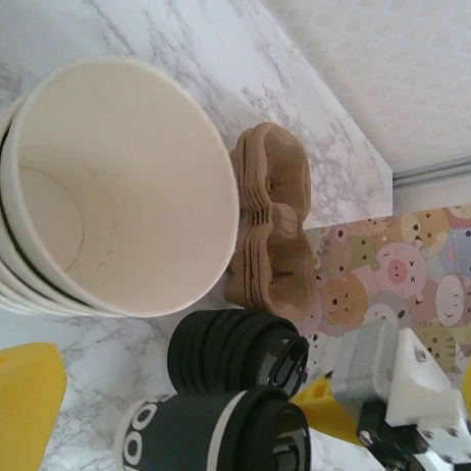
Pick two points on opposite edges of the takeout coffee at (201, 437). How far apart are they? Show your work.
Physical span: about 13.8 cm
Edge pixels: (115, 437), (309, 437)
Apparent span = 309 - 115 = 194 px
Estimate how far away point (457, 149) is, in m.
0.902
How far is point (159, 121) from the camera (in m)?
0.158
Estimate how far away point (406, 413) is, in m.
0.150
